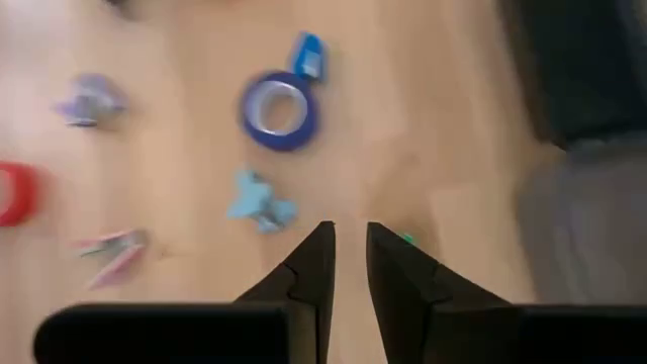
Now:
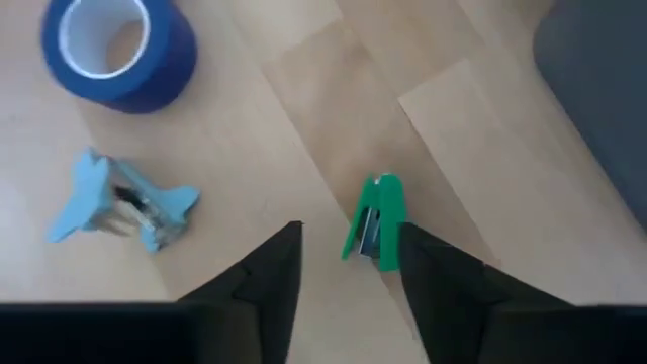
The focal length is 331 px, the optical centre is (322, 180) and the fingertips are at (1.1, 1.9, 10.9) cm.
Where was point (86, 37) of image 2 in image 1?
[260, 106]
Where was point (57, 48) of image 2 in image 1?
[244, 109]
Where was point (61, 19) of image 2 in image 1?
[252, 96]
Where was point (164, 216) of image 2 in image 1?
[275, 216]
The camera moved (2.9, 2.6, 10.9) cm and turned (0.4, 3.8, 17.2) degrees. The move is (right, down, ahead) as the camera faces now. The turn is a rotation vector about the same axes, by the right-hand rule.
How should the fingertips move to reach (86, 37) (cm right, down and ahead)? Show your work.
Match in image 1: (260, 106)
Lens distortion: small
Corrected for the turn = (260, 106) rotated by (-0.4, -3.8, -17.2) degrees = (218, 132)
Disparity in x = 218 - 86 = 132 px
Pixels from centre = 218 - 322 = -104 px
Depth = (focal length * move right - pixels from centre * move ahead) / disparity = (331 * 2.9 - (-104) * 10.9) / 132 = (959.9 - (-1133.6)) / 132 = 2093.5 / 132 = 15.9 cm
Right of the camera: about -11.6 cm
Down from the camera: about -6.9 cm
From the fingertips = (right, down, depth) - fingertips = (-11.6, -6.9, 15.9) - (1.1, 1.9, 10.9) = (-12.7, -8.8, 5.0) cm
Would closing now pinch that exact spot? no
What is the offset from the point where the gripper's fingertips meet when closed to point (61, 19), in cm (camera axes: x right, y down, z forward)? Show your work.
Match in image 1: (252, 96)
Lens distortion: small
Corrected for the turn = (252, 96) rotated by (-0.4, -3.8, -17.2) degrees = (207, 125)
Disparity in x = 207 - 61 = 146 px
Pixels from centre = 207 - 322 = -115 px
Depth = (focal length * move right - pixels from centre * move ahead) / disparity = (331 * 2.9 - (-115) * 10.9) / 146 = (959.9 - (-1253.5)) / 146 = 2213.4 / 146 = 15.2 cm
Right of the camera: about -12.2 cm
Down from the camera: about -7.4 cm
From the fingertips = (right, down, depth) - fingertips = (-12.2, -7.4, 15.2) - (1.1, 1.9, 10.9) = (-13.3, -9.3, 4.3) cm
Would closing now pinch that exact spot? no
